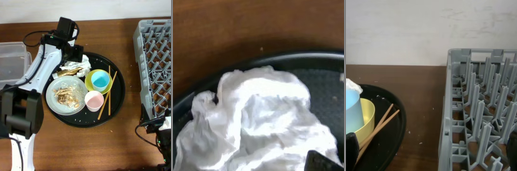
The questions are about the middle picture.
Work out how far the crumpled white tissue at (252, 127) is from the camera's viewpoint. ~14.4cm
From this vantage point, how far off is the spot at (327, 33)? ~20.4cm
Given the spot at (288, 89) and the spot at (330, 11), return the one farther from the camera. The spot at (330, 11)
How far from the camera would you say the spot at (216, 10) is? ~18.2cm
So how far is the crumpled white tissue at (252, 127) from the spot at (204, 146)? ~3.8cm
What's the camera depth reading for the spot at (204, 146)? ~14.5cm
